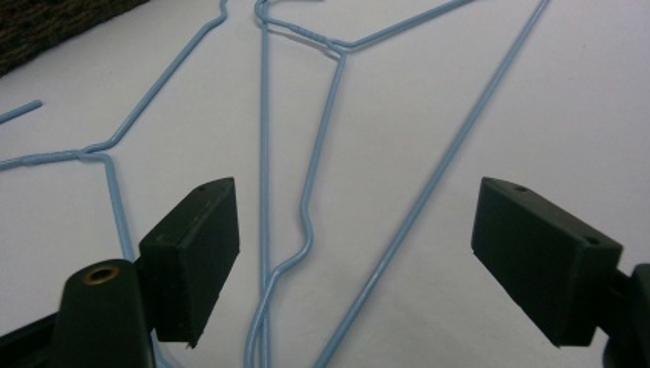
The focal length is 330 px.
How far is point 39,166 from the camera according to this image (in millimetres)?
211

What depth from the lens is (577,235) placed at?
0.07 m

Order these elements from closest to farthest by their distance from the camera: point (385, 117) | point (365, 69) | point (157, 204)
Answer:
point (157, 204) < point (385, 117) < point (365, 69)

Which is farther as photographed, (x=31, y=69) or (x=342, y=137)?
(x=31, y=69)

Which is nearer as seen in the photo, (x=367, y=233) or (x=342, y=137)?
(x=367, y=233)

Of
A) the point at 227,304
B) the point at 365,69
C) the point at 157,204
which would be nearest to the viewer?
the point at 227,304

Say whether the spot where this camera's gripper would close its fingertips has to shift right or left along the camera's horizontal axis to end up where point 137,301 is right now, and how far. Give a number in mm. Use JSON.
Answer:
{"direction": "left", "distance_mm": 41}

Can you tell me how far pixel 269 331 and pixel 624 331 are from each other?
0.13 metres

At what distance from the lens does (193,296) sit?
0.07 meters

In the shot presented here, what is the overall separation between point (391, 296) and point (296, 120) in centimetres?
12.4

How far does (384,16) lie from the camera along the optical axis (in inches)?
10.68

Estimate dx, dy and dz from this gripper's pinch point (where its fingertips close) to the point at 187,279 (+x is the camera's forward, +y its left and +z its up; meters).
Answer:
(-0.047, 0.036, -0.012)

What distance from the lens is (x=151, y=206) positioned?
0.19m

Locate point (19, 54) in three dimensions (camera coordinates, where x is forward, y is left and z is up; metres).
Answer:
(0.254, 0.233, 0.099)

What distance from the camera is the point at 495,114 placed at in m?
0.21

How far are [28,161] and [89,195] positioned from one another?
0.05 m

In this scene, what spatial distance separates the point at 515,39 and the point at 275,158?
0.20m

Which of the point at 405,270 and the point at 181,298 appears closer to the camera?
the point at 181,298

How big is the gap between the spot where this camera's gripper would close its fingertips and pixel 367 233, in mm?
68

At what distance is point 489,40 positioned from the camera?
250mm

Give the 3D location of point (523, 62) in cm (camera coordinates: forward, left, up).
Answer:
(23.6, -14.2, 8.7)

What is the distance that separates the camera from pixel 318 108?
224 millimetres

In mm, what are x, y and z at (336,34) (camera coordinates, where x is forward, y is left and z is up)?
(262, -10, 118)

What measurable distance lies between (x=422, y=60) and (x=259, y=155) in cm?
13.7

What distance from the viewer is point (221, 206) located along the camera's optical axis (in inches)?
3.29

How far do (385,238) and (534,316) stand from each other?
0.322 feet

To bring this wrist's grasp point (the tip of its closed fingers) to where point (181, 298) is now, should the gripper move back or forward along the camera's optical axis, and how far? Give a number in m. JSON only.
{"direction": "back", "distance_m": 0.046}
